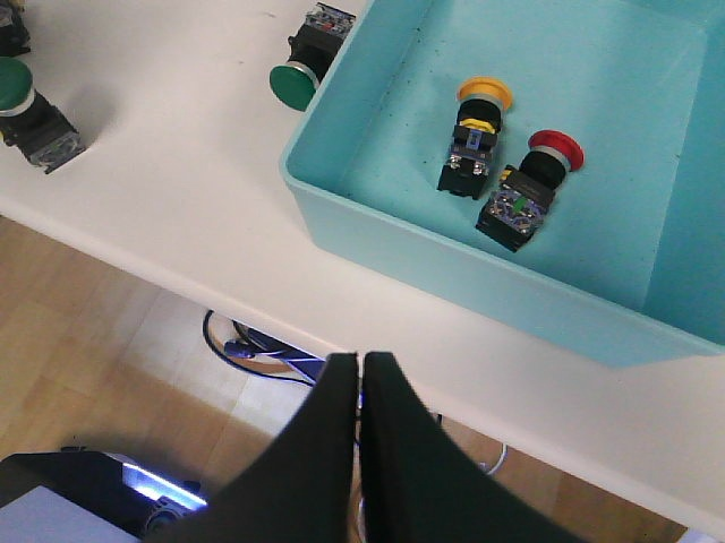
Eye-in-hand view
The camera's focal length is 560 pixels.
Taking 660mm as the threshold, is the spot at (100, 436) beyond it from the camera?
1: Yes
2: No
1: Yes
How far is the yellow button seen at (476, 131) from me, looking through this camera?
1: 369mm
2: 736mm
1: 369mm
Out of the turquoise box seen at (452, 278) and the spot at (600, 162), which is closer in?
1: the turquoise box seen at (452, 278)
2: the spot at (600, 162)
1: the turquoise box seen at (452, 278)
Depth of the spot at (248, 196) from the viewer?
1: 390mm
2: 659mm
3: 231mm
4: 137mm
1: 390mm
